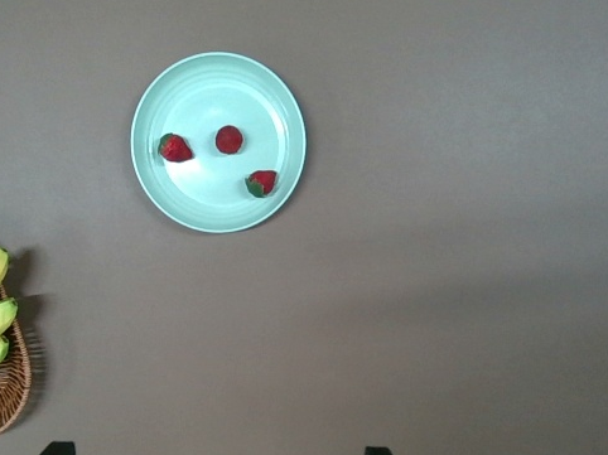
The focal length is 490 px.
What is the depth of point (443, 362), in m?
0.624
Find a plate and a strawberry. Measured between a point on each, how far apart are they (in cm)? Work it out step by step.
Plate: at (212, 90), depth ≈ 56.0 cm
Strawberry: at (173, 146), depth ≈ 54.8 cm
Gap across the image ≈ 8.1 cm
Depth gap = 56.0 - 54.8 = 1.2 cm
Straight-line distance = √(gap across the image² + depth gap²) = √(8.1² + 1.2²) = 8.2 cm
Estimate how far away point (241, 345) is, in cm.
62.2
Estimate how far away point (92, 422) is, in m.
0.645
